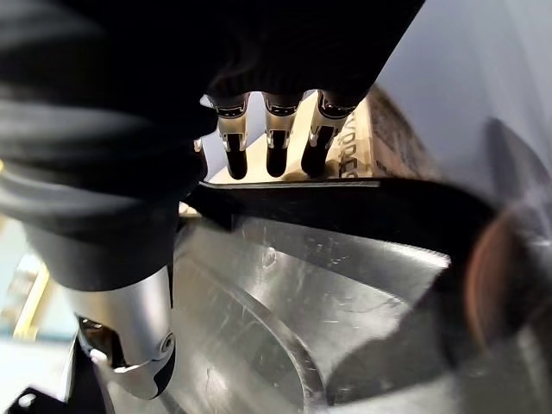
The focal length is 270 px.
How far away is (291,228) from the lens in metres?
0.193

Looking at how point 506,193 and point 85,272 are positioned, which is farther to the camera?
point 506,193

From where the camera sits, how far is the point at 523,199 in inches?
6.13

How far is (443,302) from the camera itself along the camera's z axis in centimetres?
12.9

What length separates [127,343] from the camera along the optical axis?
3.20 inches

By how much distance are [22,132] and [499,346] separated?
16.5 cm

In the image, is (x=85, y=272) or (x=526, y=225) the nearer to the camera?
(x=85, y=272)

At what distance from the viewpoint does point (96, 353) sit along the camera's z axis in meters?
0.081

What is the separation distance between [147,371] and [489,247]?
6.33 inches

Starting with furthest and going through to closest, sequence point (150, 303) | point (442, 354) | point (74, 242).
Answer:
point (442, 354) > point (150, 303) > point (74, 242)

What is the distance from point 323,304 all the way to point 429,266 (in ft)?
0.191

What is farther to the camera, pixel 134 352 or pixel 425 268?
pixel 425 268

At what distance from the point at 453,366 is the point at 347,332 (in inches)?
1.82

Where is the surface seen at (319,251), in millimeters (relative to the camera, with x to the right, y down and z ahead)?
(36, 20, 174)

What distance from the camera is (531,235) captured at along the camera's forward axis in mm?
135

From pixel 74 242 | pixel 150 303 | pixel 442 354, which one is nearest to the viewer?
pixel 74 242

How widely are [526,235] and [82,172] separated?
0.188m

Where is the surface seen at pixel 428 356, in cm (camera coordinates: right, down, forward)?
(7.4, 6.1, 12.3)

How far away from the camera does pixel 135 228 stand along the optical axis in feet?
0.194

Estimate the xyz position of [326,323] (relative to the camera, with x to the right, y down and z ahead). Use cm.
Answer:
(3.5, 5.7, 15.2)

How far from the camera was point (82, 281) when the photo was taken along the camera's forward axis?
0.064m

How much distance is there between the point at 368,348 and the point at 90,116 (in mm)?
146

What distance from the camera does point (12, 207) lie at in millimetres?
50
